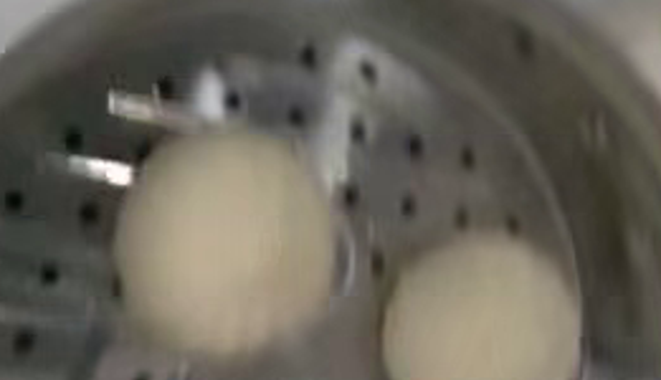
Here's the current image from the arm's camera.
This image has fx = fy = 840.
[request] How far does the camera sit from the spot at pixel (327, 16)? Report lengths in centimetres. Digits only.
[reply] 30.6
[request] Does the spot at pixel (345, 376) lie beyond 20 cm of the camera?
[reply] Yes.
[request] Estimate depth: the spot at pixel (269, 355). Report lengths in centimetres. Digits only.
[reply] 30.6
